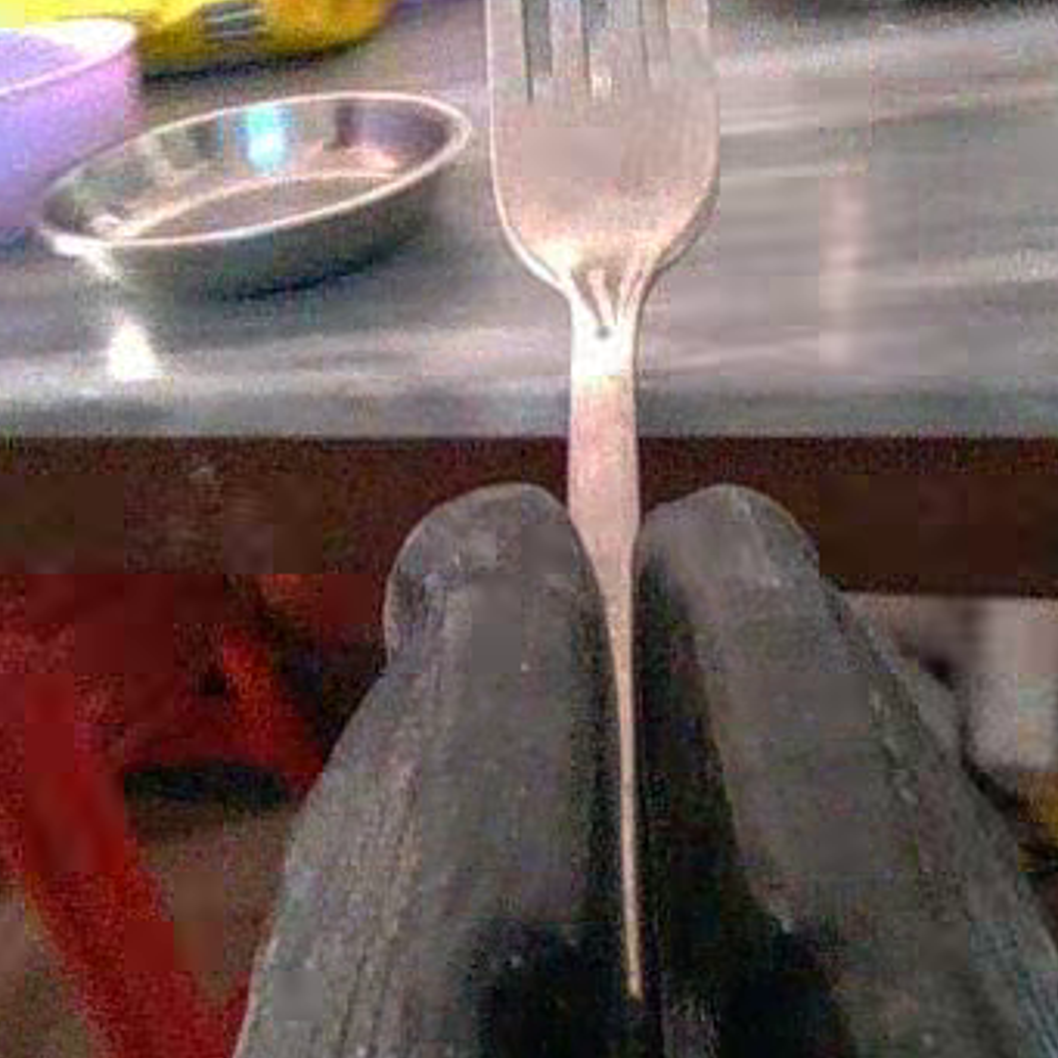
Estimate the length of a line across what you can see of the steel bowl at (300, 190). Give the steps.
True size ≈ 13.6 cm
Edge pixels: (49, 240), (451, 160)
Apparent size = sqrt((451 - 49)^2 + (240 - 160)^2) = 410 px
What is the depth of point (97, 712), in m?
0.780
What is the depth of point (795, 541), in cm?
9.0
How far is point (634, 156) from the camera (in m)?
0.130
